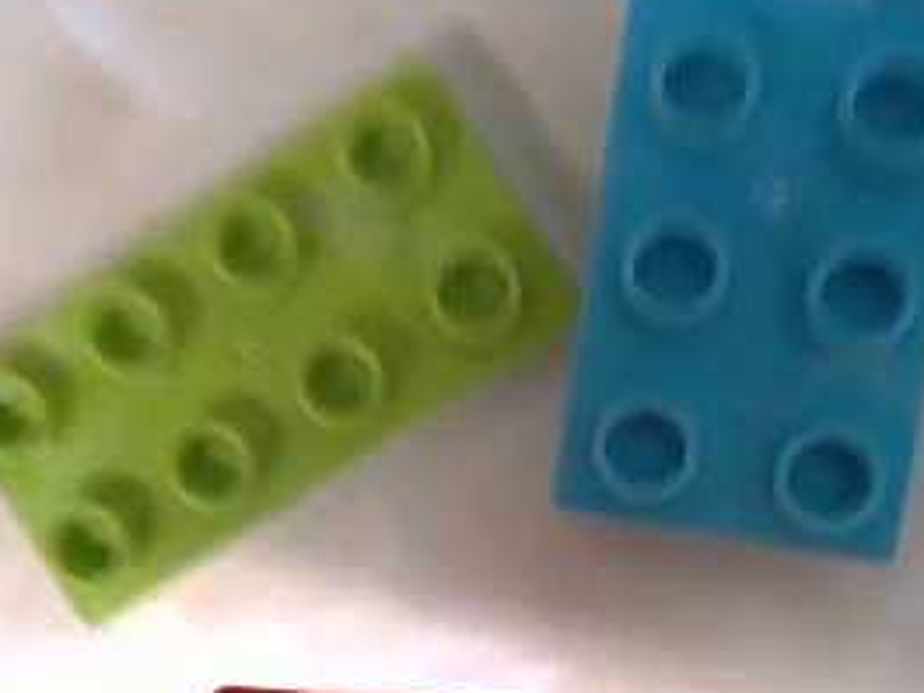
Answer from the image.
- Edge to edge, how wide is the loose brick at (260, 337), in millimetres?
- I'd put it at 31 millimetres.
- Report the longest visible dimension of the loose brick at (260, 337). (Unit: millimetres)
- About 63 millimetres.
- How far back from the lens is the loose brick at (260, 337), in millimetres?
- About 142 millimetres from the camera.
